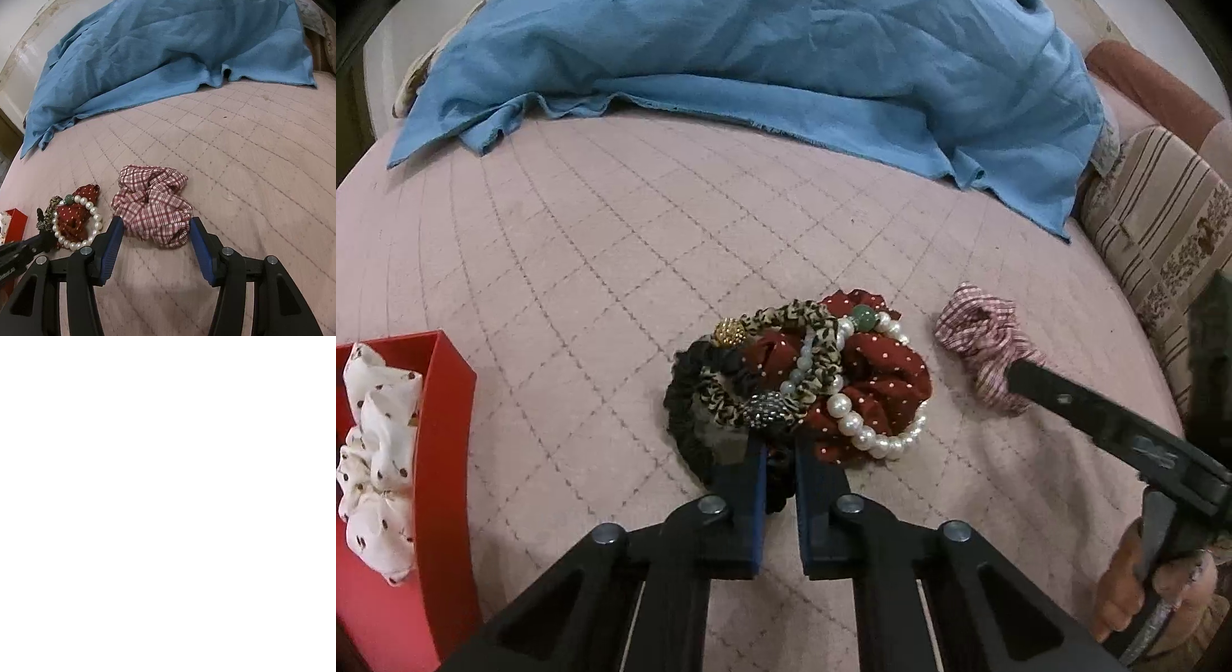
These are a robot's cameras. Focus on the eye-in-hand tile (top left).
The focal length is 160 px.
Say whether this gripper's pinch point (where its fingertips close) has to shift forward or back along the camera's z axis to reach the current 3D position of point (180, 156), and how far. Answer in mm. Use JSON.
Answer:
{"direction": "forward", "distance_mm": 58}

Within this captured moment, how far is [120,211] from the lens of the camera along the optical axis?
0.127 meters

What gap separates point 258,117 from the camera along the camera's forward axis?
18.4cm

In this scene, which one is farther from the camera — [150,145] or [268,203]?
[150,145]

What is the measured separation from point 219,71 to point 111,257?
13.99 inches

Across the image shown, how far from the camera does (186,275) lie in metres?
0.105

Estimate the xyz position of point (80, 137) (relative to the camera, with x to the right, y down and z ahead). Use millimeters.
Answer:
(-202, -75, 324)

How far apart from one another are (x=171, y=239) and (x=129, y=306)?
0.074m

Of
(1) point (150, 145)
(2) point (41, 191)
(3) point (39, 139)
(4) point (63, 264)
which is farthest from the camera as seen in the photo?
(3) point (39, 139)

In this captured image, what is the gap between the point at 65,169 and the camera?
261 mm

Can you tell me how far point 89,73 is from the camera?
314 mm

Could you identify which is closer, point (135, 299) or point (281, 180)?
point (135, 299)

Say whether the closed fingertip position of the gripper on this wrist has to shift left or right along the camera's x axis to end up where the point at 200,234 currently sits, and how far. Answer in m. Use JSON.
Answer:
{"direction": "right", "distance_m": 0.030}

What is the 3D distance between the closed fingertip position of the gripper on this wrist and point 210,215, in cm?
4.7

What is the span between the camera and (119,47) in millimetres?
267

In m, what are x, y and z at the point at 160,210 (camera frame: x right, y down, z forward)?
(-0.006, 0.033, 0.120)

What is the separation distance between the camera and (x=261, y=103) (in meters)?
0.200

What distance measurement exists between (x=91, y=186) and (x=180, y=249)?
13.2 centimetres

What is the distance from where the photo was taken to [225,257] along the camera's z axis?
70 millimetres

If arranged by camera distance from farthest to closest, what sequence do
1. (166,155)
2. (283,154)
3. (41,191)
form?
1. (41,191)
2. (166,155)
3. (283,154)

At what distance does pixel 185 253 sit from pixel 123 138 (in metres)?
0.196

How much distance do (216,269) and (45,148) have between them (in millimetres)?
537

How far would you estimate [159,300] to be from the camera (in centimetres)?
9.6

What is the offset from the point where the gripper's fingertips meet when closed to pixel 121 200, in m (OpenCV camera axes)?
(-0.032, -0.016, 0.007)

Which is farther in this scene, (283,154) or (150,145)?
(150,145)

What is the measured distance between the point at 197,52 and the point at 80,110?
350 millimetres

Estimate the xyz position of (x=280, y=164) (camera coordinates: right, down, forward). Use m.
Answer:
(0.117, -0.006, 0.135)
